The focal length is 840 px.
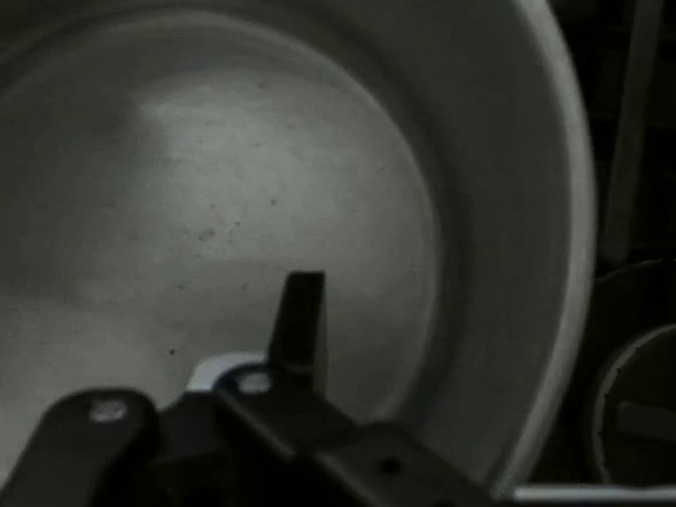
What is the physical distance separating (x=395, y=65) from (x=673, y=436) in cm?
13.4

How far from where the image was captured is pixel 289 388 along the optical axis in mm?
117

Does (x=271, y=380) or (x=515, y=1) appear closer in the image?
(x=271, y=380)

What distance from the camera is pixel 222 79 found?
23.0cm

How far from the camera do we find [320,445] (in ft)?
0.320

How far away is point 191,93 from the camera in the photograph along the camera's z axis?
0.231 meters

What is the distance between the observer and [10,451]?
224mm

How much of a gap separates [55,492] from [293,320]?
4.9 centimetres

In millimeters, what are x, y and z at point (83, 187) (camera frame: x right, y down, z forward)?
(-69, -18, 231)

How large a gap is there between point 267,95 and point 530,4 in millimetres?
92

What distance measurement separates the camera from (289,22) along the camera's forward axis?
0.224 m

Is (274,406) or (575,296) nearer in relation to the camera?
(274,406)

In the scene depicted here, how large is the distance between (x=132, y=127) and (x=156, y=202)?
0.86 inches

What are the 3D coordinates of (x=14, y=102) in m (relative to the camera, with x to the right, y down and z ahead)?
(-0.088, -0.041, 0.233)

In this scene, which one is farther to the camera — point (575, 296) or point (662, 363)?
point (662, 363)

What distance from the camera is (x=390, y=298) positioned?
22.1cm

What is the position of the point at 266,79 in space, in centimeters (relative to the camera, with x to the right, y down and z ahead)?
(-1.9, -4.8, 22.9)

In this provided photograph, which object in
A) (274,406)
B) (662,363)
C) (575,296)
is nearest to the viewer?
(274,406)

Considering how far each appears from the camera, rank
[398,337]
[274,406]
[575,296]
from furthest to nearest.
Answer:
[398,337] > [575,296] > [274,406]

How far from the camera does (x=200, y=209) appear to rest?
0.750 feet

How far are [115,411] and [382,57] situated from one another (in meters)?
0.131

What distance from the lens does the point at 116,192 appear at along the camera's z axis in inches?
9.07

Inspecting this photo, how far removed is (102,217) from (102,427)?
132 millimetres
